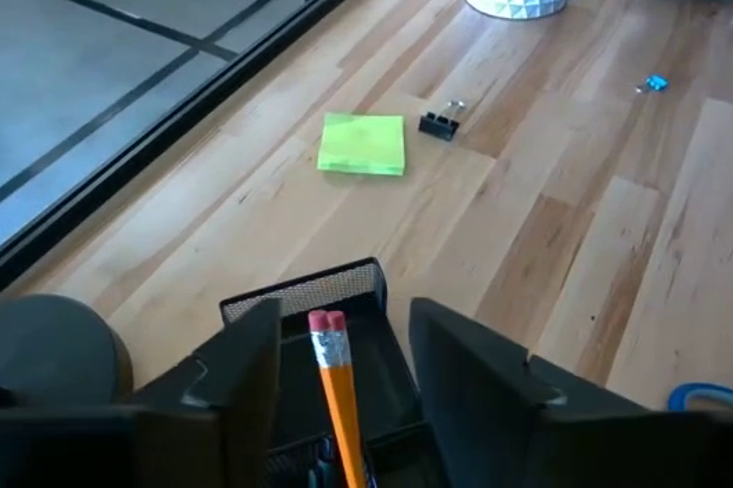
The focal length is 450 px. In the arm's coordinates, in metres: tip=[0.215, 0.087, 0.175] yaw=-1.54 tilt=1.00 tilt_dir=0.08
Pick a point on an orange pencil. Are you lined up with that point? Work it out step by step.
Orange pencil: at (327, 321)
Spot straight below the gripper: (356, 406)
Offset right in the image ≈ -0.009 m
Offset up in the image ≈ 0.025 m
Image right, in the arm's axes = (cos(yaw), sin(yaw)) = (cos(-1.54), sin(-1.54)) = (0.031, -1.000)
Image up, in the arm's axes = (-sin(yaw), cos(yaw)) = (1.000, 0.031)
Move = offset right × image right + offset up × image up = -0.009 × (0.031, -1.000) + 0.025 × (1.000, 0.031) = (0.025, 0.010) m
Goal = tip + move = (0.215, 0.087) + (0.025, 0.010) = (0.240, 0.097) m
Distance to move = √(0.025² + 0.010²) = 0.027 m
Lined up (within 0.02 m)? 0.027 ≥ 0.02, so no
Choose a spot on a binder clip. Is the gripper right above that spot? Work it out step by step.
Binder clip: at (440, 126)
Spot straight below the gripper: (356, 406)
Offset right in the image ≈ 0.094 m
Offset up in the image ≈ 0.286 m
Image right, in the arm's axes = (cos(yaw), sin(yaw)) = (cos(-1.54), sin(-1.54)) = (0.031, -1.000)
Image up, in the arm's axes = (-sin(yaw), cos(yaw)) = (1.000, 0.031)
Move = offset right × image right + offset up × image up = 0.094 × (0.031, -1.000) + 0.286 × (1.000, 0.031) = (0.289, -0.085) m
Goal = tip + move = (0.215, 0.087) + (0.289, -0.085) = (0.504, 0.002) m
Distance to move = √(0.289² + (-0.085)²) = 0.301 m
Lined up (within 0.02 m)? 0.301 ≥ 0.02, so no
